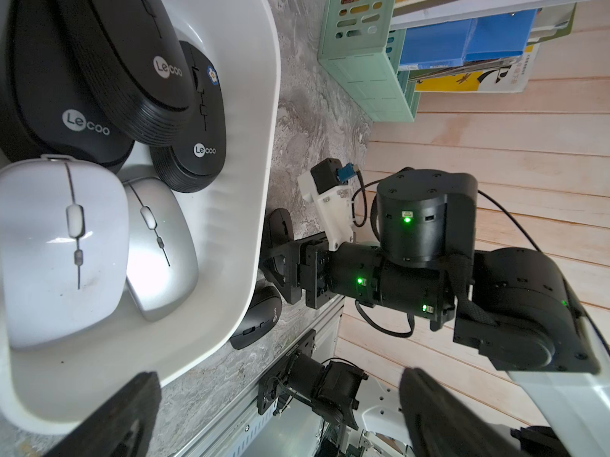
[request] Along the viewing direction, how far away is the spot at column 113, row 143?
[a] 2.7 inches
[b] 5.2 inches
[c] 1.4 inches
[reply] b
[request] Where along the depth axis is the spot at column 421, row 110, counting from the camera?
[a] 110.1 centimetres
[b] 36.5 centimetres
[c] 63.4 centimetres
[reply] c
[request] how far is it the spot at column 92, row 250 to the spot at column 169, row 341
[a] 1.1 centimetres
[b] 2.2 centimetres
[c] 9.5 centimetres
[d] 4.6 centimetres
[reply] c
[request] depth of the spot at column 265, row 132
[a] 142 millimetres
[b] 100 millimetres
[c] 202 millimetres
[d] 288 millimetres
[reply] c
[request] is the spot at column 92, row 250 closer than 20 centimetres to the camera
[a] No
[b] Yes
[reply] b
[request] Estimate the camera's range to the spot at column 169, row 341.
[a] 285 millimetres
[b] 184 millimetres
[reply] b
